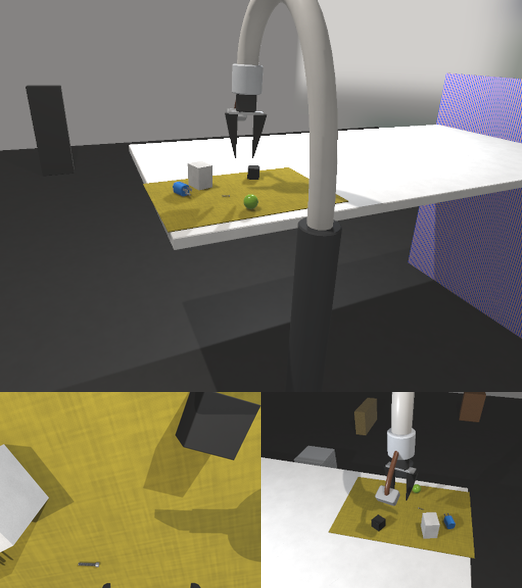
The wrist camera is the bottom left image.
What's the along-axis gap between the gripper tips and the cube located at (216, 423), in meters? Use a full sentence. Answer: The forward distance from the fingertips along the gripper's axis to the cube located at (216, 423) is 0.047 meters.
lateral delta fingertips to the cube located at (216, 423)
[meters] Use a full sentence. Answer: The arm's lateral step to align the jaws with the cube located at (216, 423) is 0.038 meters right.
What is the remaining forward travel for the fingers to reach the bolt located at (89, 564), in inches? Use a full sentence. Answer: The fingertips would draw even with the bolt located at (89, 564) after a forward move of 3.2 inches.
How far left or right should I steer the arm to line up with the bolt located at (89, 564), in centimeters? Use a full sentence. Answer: The side offset from the fingertips to the bolt located at (89, 564) works out to 5.2 centimeters left.
